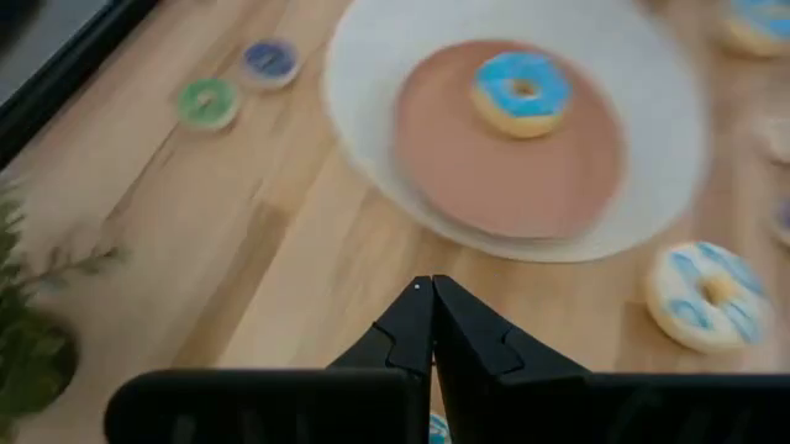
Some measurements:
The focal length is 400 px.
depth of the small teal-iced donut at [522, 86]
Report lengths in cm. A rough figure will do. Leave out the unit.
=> 34
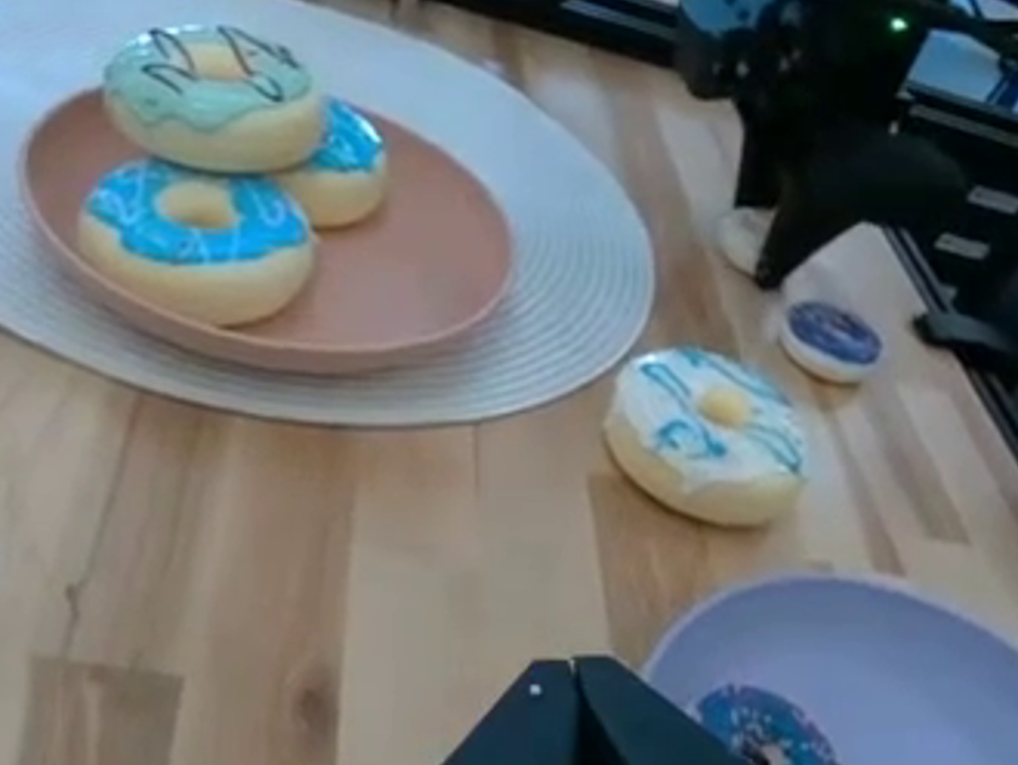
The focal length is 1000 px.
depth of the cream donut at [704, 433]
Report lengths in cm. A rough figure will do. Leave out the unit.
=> 37
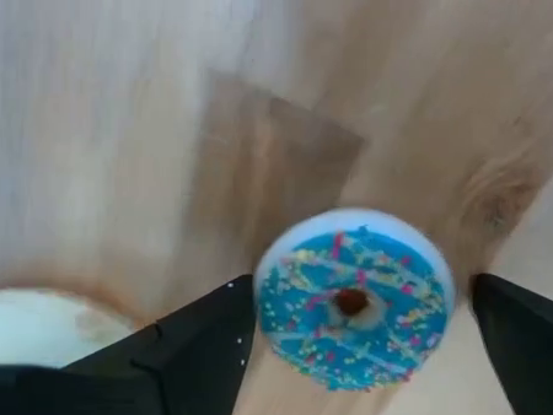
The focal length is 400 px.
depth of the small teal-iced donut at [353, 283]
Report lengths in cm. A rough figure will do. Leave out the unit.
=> 9
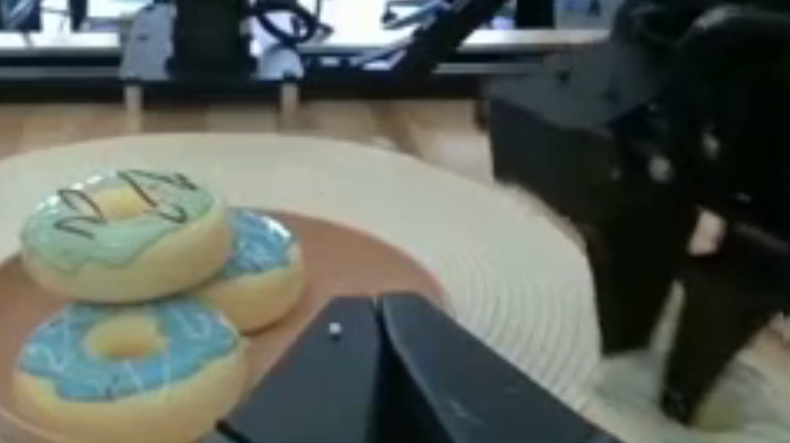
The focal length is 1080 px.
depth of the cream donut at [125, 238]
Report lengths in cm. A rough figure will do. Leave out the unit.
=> 40
